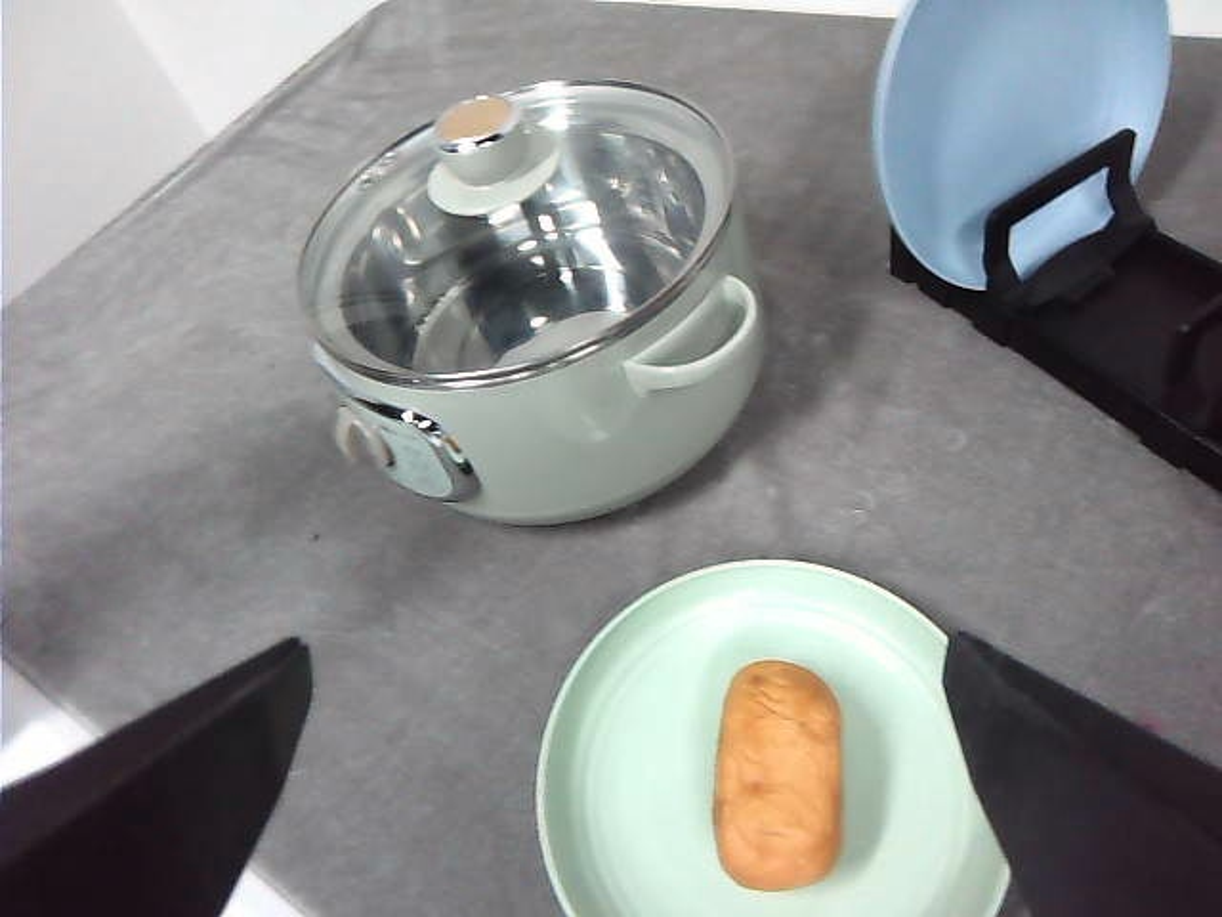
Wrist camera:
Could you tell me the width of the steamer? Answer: 22.6 centimeters
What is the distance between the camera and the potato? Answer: 33.6 centimeters
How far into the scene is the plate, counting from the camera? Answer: 39.7 centimeters
